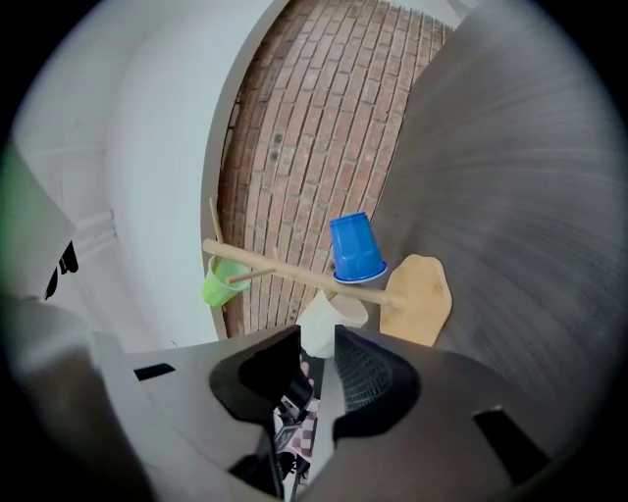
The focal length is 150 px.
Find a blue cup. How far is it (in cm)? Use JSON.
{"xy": [354, 249], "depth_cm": 17.0}
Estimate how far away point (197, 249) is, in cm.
58.5
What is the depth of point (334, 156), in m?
0.501
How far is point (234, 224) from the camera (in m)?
0.661
